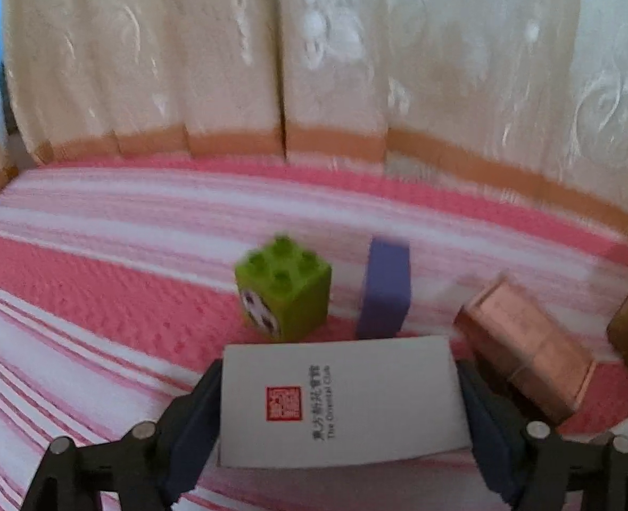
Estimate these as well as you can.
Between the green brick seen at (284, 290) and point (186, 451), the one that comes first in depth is point (186, 451).
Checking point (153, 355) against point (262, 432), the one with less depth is point (262, 432).
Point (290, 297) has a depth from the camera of 12.9 centimeters.
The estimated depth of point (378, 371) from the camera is 9.5 centimeters.
